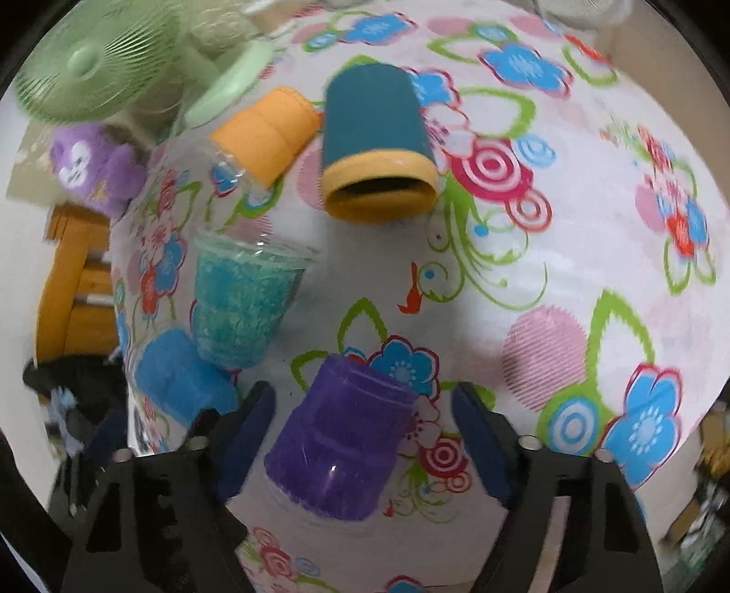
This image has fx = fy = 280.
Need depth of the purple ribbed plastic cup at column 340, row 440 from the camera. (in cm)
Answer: About 11.6 cm
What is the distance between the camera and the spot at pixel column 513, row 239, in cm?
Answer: About 14.6 cm
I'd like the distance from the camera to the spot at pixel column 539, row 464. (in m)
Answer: About 0.061 m
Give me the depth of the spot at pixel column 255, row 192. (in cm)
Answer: About 21.8 cm
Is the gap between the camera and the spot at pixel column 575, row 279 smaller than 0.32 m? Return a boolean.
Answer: True
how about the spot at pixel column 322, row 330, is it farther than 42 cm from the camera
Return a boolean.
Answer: False
